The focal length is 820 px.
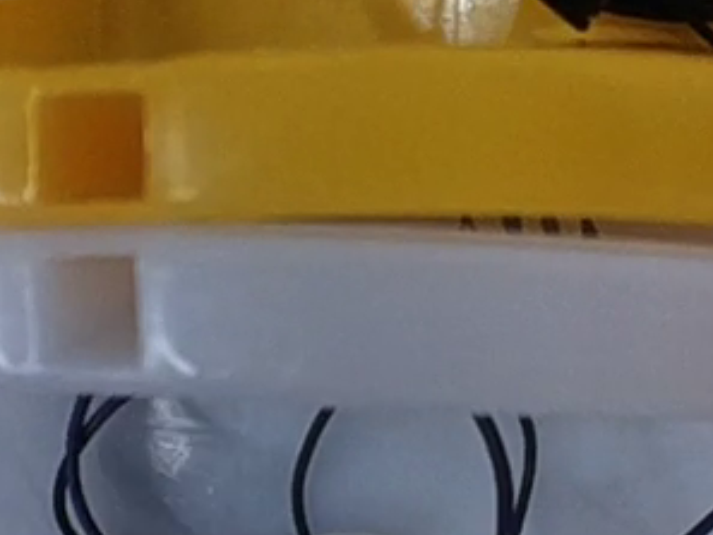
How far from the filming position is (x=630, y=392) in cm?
4.8

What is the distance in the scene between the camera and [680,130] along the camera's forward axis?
4.6cm

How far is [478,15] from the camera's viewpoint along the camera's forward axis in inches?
4.63

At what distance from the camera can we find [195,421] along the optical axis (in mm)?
129

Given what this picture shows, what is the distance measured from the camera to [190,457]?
130 mm

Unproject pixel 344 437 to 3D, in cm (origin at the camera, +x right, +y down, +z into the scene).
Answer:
(-0.2, 2.7, 12.7)

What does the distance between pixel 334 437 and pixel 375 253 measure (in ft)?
0.280

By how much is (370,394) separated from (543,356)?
11 millimetres

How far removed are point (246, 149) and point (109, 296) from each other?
0.040 feet

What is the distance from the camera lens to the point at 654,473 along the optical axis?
125mm

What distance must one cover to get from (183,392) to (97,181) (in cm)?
1.4

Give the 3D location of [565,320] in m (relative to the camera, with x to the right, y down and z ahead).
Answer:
(0.012, 0.003, 0.047)

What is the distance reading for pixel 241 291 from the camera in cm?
4.8

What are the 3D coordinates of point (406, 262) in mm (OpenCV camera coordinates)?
(3, 0, 47)

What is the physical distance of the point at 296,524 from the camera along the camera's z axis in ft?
0.424

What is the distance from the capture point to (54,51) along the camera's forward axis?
0.351 feet

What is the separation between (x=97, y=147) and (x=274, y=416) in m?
0.085

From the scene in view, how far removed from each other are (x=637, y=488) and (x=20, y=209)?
0.361 feet
